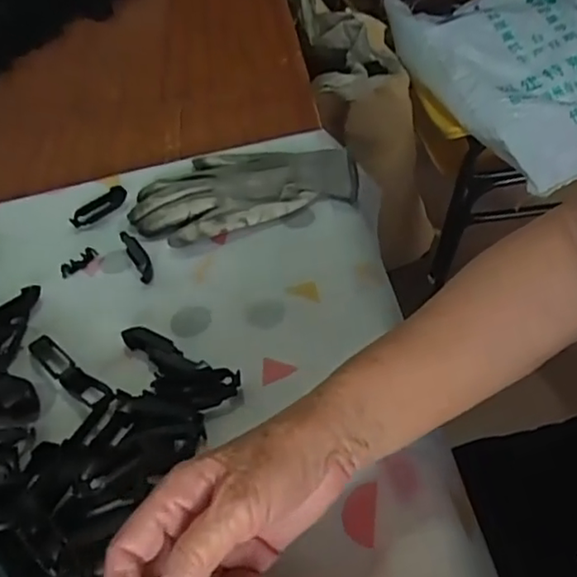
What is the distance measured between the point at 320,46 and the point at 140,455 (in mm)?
806

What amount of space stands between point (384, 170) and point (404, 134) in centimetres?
9.2

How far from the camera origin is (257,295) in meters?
0.527

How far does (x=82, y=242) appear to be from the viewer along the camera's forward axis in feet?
1.897

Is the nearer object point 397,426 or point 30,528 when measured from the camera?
point 397,426

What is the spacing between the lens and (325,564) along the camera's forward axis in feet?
1.192

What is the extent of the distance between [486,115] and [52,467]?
0.750m

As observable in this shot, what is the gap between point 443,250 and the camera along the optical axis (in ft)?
3.595

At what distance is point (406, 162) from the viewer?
1.017 m

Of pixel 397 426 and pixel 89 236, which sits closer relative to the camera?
pixel 397 426

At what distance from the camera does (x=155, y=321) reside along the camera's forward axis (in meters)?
0.498

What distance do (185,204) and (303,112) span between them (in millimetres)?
332

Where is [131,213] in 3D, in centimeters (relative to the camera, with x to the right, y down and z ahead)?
(-14.6, -7.1, 58.8)

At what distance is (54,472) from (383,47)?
80.1cm

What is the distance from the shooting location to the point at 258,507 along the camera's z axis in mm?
310

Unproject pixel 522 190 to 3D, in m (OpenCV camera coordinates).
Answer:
(0.401, -0.167, 1.026)

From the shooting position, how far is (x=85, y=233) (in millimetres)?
587

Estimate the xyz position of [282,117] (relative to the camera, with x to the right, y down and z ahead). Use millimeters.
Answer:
(-8, -227, 811)

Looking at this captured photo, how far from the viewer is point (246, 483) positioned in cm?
31.3

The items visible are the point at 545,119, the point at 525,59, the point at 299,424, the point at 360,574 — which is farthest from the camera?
the point at 525,59

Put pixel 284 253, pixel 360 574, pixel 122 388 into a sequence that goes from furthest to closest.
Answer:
1. pixel 284 253
2. pixel 122 388
3. pixel 360 574

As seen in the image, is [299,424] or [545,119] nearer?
[299,424]

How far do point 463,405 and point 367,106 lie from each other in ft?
1.972
